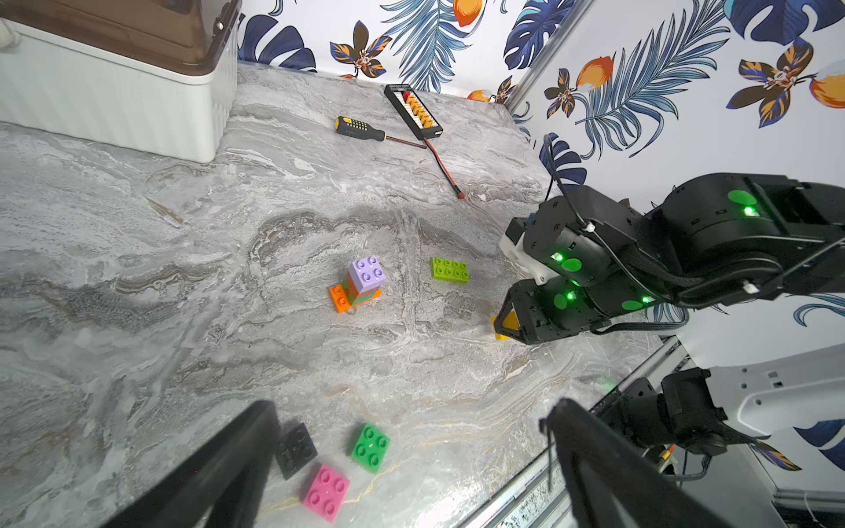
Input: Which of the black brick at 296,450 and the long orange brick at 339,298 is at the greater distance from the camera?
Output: the long orange brick
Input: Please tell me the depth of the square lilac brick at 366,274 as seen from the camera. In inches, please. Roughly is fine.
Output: roughly 14 inches
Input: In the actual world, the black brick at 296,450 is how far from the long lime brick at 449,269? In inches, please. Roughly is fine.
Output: roughly 12 inches
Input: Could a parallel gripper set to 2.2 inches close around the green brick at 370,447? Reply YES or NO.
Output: YES
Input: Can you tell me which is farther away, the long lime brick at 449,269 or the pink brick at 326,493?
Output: the long lime brick
